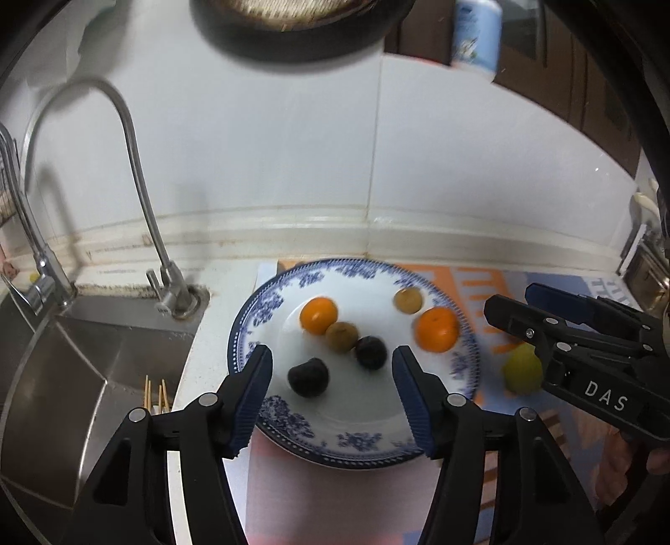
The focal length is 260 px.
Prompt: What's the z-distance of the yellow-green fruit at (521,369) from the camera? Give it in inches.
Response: 6.4 in.

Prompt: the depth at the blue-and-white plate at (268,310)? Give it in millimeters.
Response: 235 mm.

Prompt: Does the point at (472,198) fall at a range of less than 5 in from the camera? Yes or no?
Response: No.

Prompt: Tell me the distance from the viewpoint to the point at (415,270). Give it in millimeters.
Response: 296 mm.

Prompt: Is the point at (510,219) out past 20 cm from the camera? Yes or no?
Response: Yes.

